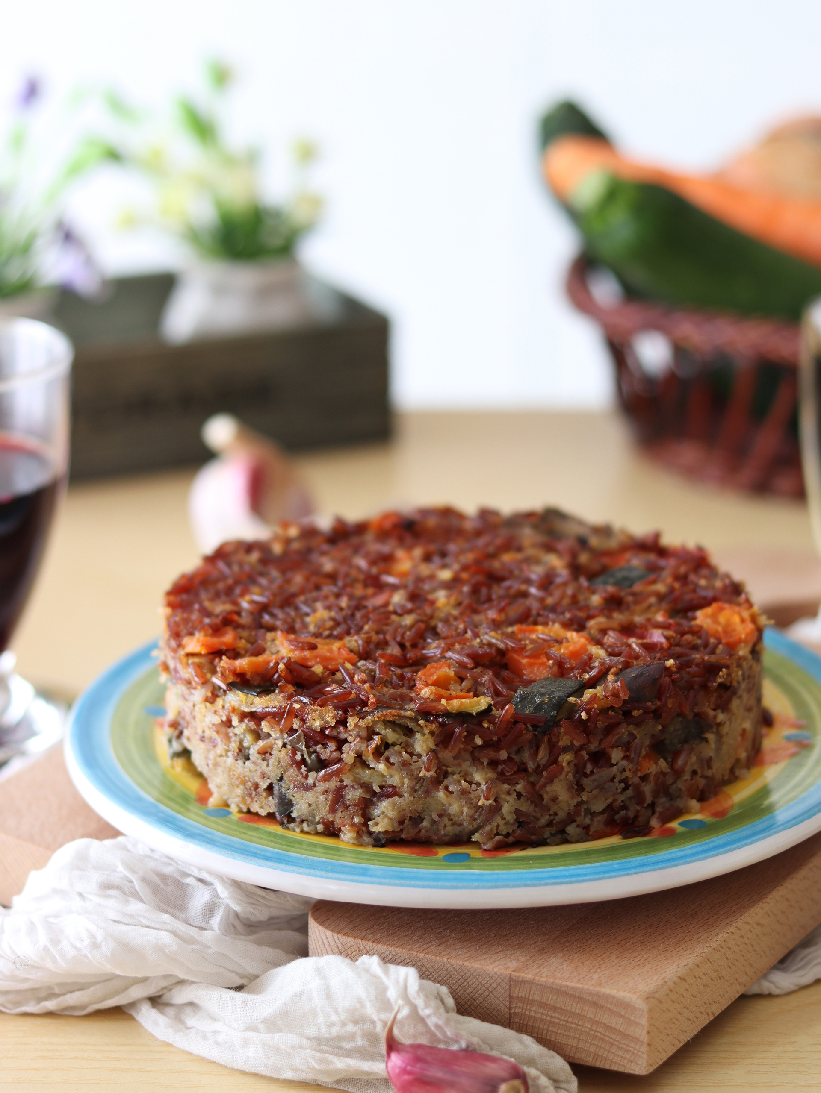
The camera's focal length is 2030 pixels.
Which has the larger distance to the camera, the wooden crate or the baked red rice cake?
wooden crate

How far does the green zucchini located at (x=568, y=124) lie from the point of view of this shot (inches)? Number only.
42.8

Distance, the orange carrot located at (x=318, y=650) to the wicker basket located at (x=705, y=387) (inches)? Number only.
15.9

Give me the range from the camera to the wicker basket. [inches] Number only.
40.0

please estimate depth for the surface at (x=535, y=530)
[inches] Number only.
30.1

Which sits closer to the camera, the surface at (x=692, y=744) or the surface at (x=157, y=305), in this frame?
surface at (x=692, y=744)

